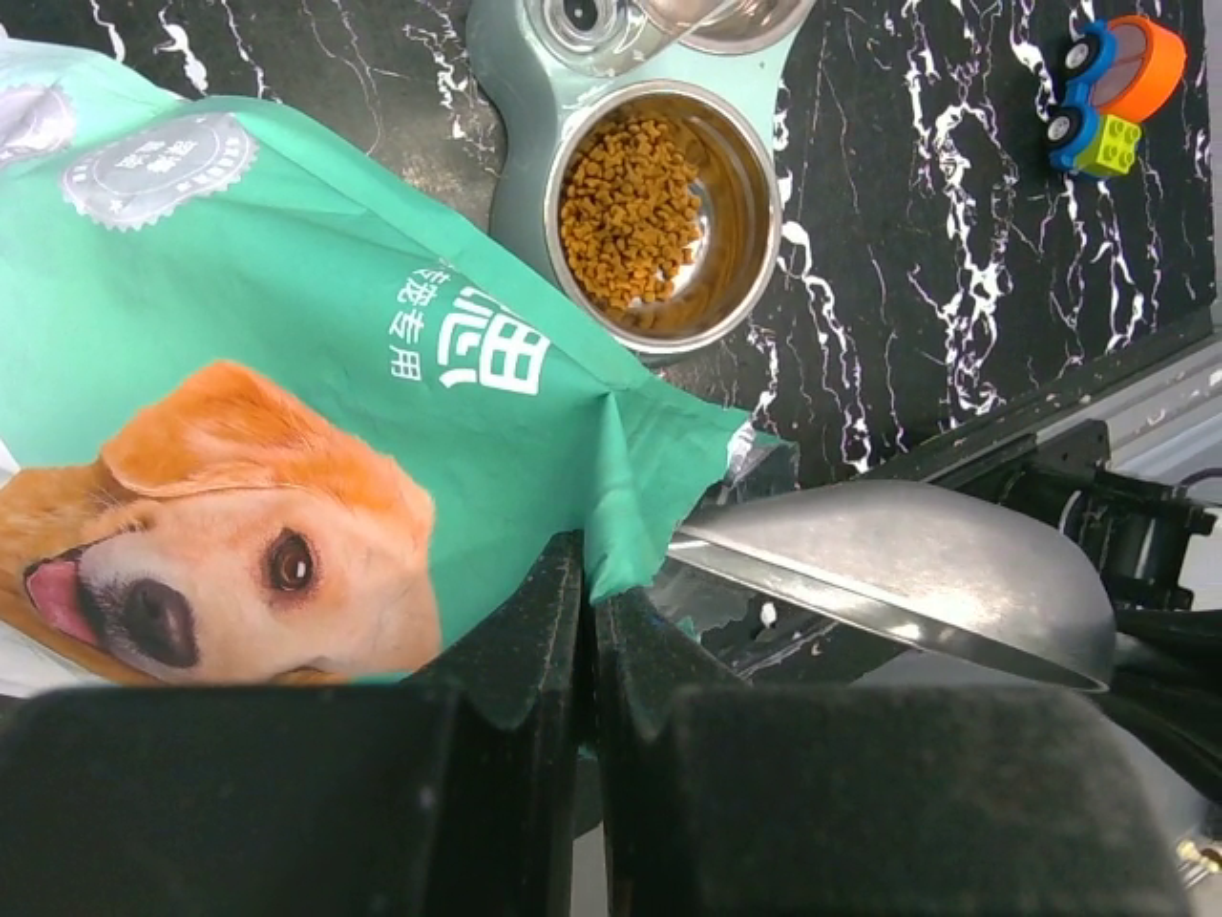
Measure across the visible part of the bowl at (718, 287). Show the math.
Physical size: about 13.3 cm
Opposite edges: (570, 131), (759, 298)
Apparent size = sqrt((759 - 570)^2 + (298 - 131)^2) = 252 px
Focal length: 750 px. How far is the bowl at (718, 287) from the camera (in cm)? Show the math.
Distance from the camera = focal length * physical size / apparent size = 750 * 13.3 / 252 = 39.6 cm
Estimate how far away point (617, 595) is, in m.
0.108
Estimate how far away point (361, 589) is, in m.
0.158
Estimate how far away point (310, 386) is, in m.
0.162
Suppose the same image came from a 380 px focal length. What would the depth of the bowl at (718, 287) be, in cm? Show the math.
Distance from the camera = focal length * physical size / apparent size = 380 * 13.3 / 252 = 20.1 cm
